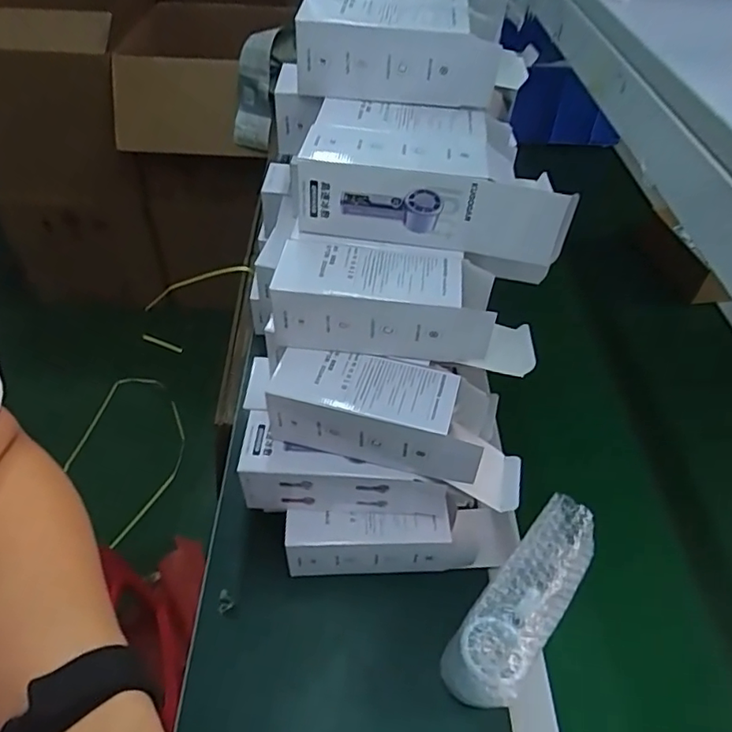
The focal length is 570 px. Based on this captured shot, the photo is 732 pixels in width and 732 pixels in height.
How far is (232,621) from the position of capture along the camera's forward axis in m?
0.567

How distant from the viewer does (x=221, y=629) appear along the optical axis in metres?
0.563

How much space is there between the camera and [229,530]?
61.8 centimetres

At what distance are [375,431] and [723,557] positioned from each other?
0.381 m

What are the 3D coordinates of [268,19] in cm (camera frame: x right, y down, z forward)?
(-22.0, -78.3, 129.4)

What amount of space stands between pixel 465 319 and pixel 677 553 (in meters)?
0.341

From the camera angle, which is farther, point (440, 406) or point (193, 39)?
point (193, 39)

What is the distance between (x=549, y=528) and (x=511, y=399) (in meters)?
0.173

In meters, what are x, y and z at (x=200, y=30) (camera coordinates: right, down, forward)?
(-0.388, -0.787, 1.344)

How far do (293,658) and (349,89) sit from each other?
555 mm

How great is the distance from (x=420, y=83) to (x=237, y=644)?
0.569m

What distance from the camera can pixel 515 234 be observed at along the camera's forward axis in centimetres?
49.5

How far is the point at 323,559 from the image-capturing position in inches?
22.41

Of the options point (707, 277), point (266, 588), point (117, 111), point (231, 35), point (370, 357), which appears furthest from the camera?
point (117, 111)

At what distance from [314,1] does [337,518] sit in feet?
1.760

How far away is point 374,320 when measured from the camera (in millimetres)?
491

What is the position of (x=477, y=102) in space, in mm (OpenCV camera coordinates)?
(106, -250, 544)

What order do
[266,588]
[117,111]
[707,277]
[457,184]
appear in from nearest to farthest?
[457,184], [266,588], [707,277], [117,111]

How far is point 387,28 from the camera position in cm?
50.3

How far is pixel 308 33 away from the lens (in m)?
0.525

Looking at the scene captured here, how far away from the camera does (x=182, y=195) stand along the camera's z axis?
5.241 feet

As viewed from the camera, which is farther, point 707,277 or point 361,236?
point 707,277

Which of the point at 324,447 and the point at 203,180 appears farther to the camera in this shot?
the point at 203,180
